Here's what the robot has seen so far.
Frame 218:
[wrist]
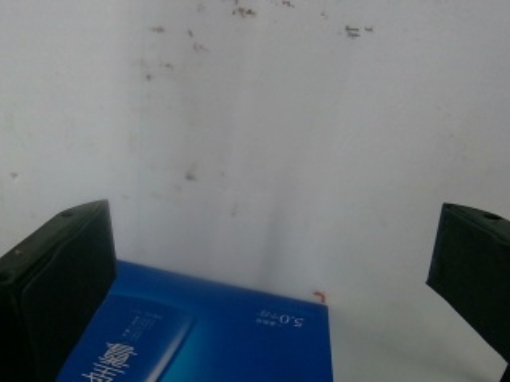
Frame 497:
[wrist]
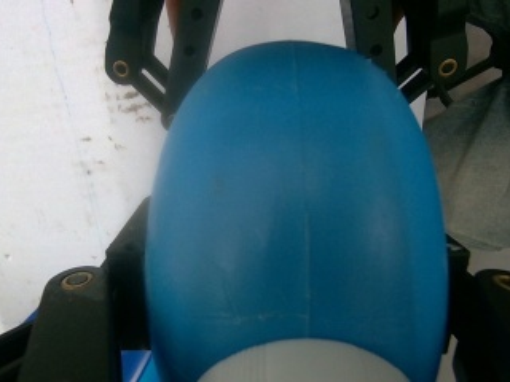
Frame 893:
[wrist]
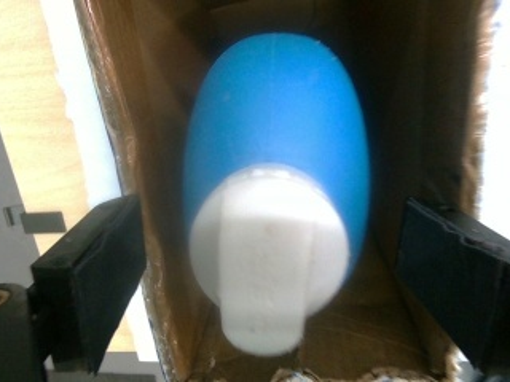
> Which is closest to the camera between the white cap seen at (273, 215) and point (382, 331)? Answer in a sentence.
From the camera's viewpoint, the closer of the white cap seen at (273, 215) and point (382, 331) is the white cap seen at (273, 215).
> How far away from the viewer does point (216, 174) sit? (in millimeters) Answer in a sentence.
Point (216, 174) is at a depth of 71 millimetres.
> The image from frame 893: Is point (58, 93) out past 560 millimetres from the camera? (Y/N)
N
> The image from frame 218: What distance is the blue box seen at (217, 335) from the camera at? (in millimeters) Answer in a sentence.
Looking through the camera, the blue box seen at (217, 335) is about 222 millimetres away.
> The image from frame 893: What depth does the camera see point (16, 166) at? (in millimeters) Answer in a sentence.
Point (16, 166) appears at a camera distance of 302 millimetres.
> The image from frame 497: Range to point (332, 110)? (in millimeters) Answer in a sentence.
The camera is separated from point (332, 110) by 70 millimetres.
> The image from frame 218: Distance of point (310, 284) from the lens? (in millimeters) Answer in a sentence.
Measured from the camera, point (310, 284) is 268 millimetres away.
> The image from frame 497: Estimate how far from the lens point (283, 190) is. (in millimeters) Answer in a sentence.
The depth of point (283, 190) is 66 millimetres.
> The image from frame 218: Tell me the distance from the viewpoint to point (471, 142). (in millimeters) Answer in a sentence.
The z-distance from the camera to point (471, 142) is 224 millimetres.
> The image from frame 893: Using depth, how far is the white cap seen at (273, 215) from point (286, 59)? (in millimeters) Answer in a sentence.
The direct distance between the white cap seen at (273, 215) and point (286, 59) works out to 41 millimetres.
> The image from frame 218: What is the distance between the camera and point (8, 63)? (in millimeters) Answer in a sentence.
Along the camera's viewing axis, point (8, 63) is 249 millimetres out.
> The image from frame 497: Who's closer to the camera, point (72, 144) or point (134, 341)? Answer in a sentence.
Of point (72, 144) and point (134, 341), the shallower in depth is point (134, 341).
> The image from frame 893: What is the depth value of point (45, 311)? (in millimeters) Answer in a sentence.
Measured from the camera, point (45, 311) is 60 millimetres away.
